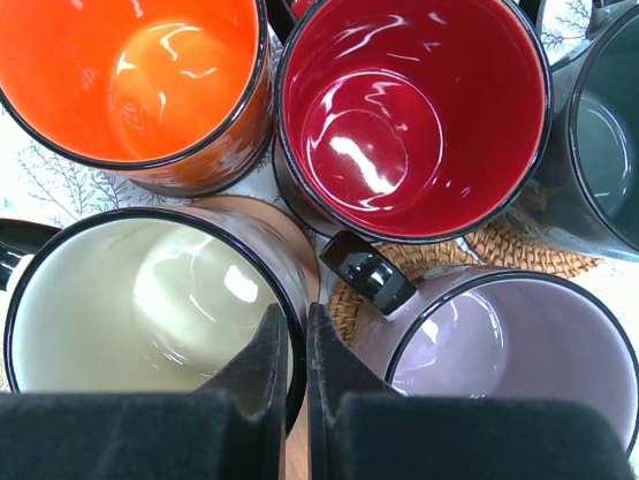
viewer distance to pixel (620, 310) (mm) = 250
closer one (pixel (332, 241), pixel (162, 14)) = pixel (332, 241)
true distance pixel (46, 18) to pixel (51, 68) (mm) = 16
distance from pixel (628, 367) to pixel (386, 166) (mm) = 131
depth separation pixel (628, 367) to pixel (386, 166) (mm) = 79
